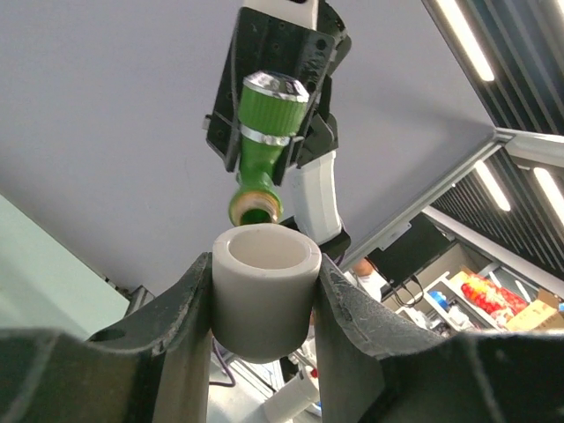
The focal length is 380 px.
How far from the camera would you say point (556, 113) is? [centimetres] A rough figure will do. Approx. 238 centimetres
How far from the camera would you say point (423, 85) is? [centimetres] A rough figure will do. Approx. 88 centimetres
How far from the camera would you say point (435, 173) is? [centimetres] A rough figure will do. Approx. 95 centimetres
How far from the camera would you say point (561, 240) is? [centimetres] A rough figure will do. Approx. 349 centimetres
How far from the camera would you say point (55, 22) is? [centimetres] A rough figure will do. Approx. 74 centimetres
